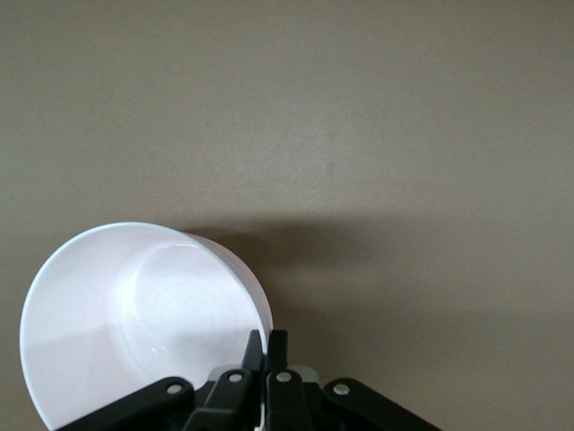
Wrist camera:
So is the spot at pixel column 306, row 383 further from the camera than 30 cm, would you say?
no

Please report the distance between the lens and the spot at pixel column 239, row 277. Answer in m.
0.160 m

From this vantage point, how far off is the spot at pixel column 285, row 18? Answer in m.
0.200 m

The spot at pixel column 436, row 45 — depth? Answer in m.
0.200 m

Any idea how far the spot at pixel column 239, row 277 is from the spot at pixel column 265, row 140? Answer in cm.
8.6 cm

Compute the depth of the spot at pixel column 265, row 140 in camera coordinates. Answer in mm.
204 mm

